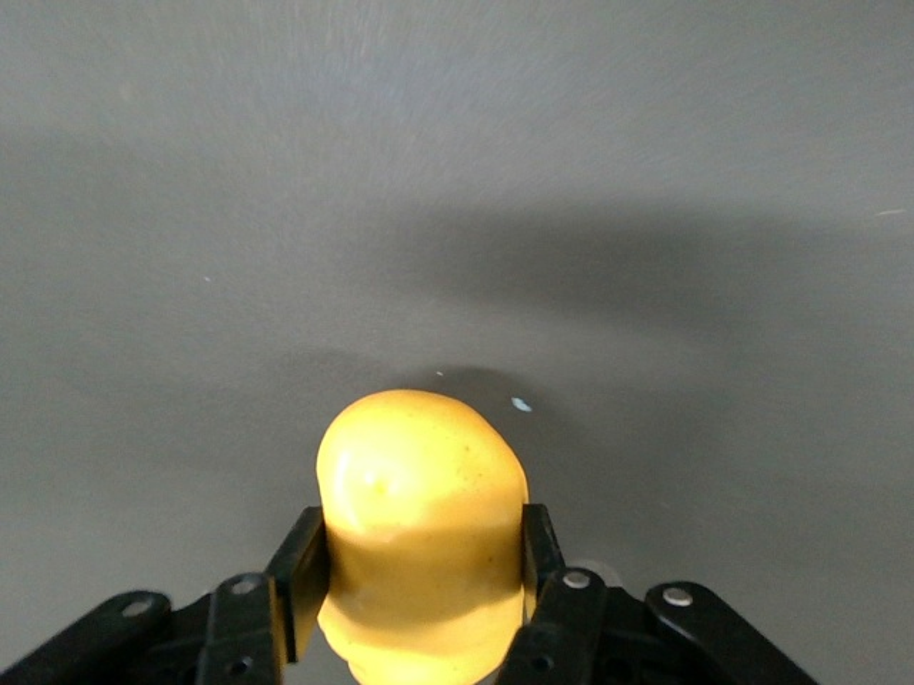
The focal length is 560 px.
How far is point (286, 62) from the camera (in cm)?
16.1
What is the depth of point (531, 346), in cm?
18.5
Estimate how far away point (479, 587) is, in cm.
14.1
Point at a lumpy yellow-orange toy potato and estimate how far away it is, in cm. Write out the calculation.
Position in the image: (423, 488)
Edges: (327, 537), (520, 537)
Size in pixels = 520 - 327 = 193 px
True size ~ 5.0 cm
Distance = focal length * true size / size in pixels = 560 * 5.0 / 193 = 14.5 cm
